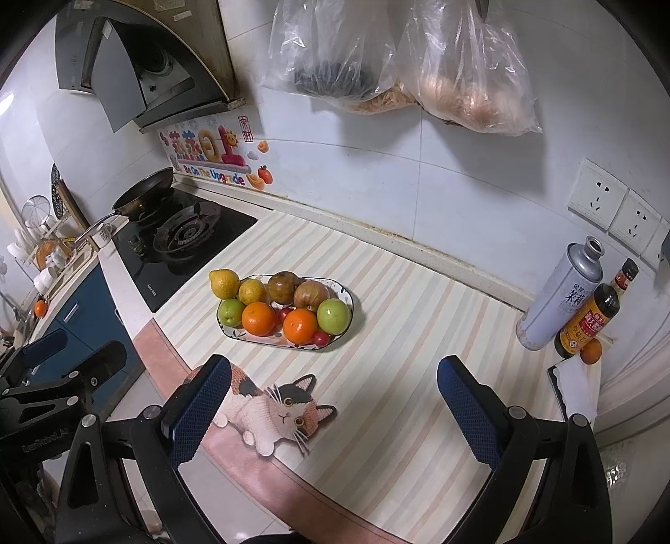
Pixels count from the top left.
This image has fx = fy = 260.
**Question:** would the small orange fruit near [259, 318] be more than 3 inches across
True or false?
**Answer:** false

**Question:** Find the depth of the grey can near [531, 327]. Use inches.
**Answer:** 14.3 inches.

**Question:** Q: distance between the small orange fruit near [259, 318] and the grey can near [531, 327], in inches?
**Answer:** Approximately 19.7 inches.

